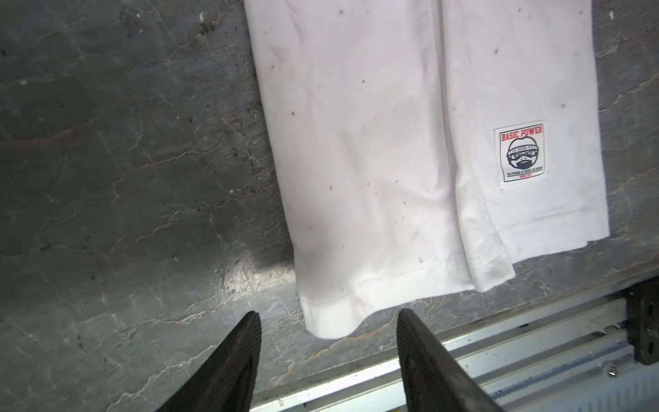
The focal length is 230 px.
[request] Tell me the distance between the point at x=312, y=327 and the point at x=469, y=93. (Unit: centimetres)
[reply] Around 17.7 centimetres
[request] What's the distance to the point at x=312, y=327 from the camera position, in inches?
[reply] Around 5.8 inches
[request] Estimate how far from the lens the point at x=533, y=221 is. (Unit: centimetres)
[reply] Around 17.3 centimetres
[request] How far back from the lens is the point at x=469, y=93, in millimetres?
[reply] Around 155 millimetres
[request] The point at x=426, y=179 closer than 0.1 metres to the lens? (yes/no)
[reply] No
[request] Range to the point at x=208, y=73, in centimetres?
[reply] Around 14.0 centimetres
